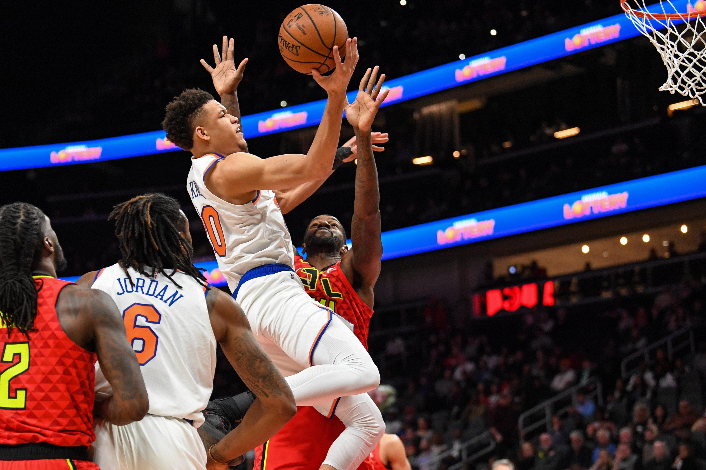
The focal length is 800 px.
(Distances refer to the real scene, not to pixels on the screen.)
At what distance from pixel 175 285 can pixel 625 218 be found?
17.1 metres

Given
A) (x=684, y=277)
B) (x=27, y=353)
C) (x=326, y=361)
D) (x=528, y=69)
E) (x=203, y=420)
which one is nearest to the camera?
(x=27, y=353)

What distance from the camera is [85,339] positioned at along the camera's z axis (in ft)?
8.04

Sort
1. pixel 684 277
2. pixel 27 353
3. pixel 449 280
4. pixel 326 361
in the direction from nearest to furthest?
1. pixel 27 353
2. pixel 326 361
3. pixel 684 277
4. pixel 449 280

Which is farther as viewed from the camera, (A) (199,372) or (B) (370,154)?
(B) (370,154)

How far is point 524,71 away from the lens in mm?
18906

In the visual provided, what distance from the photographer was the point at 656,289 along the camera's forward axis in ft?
51.4

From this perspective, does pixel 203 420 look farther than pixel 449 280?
No

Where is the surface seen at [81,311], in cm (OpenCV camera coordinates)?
(-83, 23, 244)

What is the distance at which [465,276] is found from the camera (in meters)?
20.8

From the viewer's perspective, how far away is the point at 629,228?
18.8 m

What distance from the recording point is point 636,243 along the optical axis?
1906cm

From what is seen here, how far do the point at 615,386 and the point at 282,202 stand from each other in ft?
31.7

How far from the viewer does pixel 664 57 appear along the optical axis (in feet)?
19.8

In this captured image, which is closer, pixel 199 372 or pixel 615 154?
pixel 199 372

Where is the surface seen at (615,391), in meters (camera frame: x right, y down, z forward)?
(4.06, 2.42, 12.38)

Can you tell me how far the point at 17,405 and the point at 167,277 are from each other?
0.66 meters

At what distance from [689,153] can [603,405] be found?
515cm

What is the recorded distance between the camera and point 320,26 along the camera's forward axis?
390 centimetres

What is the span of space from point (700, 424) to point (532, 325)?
6747 mm

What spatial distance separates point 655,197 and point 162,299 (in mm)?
13071

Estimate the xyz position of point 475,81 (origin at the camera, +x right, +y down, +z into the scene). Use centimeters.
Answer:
(274, -344, 1789)

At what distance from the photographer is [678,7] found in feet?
35.0
